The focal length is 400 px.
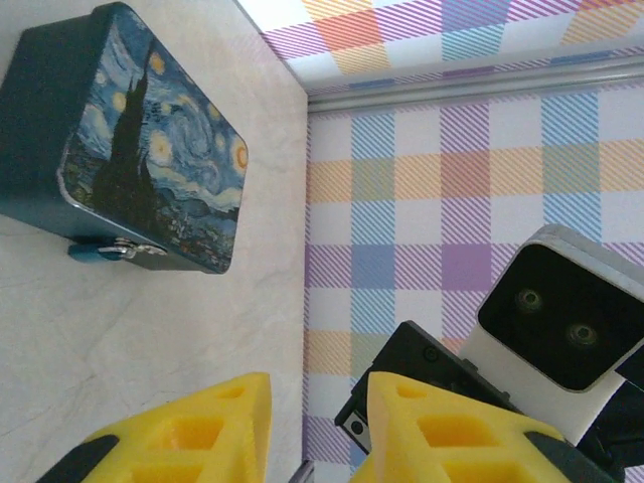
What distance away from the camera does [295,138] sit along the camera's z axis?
715mm

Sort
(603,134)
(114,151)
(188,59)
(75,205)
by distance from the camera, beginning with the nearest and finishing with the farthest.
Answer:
(75,205)
(114,151)
(188,59)
(603,134)

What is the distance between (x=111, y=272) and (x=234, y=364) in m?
0.236

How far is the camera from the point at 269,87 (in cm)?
60.9

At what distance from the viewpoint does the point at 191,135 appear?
0.960 feet

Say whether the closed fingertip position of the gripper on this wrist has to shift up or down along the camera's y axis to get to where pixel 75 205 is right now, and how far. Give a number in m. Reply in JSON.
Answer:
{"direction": "up", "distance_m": 0.054}

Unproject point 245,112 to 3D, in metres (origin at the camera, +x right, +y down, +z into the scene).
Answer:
(-0.096, -0.176, 0.531)

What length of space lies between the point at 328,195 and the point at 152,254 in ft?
1.865

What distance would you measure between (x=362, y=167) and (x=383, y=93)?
0.491 ft

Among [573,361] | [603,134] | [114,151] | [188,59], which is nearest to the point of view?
[573,361]

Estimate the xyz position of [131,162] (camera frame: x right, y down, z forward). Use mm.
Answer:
(-111, -48, 235)

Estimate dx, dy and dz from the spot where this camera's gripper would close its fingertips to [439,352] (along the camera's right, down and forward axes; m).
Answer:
(0.048, 0.008, 0.063)

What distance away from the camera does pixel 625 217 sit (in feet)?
2.175

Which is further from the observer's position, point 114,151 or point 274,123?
point 274,123

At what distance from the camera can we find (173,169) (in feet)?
0.893

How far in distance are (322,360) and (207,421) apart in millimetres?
771

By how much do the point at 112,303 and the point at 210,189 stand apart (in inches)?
4.75

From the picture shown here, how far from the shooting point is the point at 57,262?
0.270m

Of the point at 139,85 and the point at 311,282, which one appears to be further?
the point at 311,282

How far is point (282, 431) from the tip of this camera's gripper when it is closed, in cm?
61.9

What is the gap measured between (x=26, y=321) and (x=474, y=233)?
68.8cm

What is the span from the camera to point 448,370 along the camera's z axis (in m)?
0.153

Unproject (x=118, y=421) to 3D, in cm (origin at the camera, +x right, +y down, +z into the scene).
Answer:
(-16.1, 14.5, 31.8)

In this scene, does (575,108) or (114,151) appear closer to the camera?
(114,151)

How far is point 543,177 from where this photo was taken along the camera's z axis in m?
0.706

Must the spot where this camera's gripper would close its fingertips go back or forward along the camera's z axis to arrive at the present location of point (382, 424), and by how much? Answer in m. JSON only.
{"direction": "back", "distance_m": 0.017}

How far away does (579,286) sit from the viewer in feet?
0.392
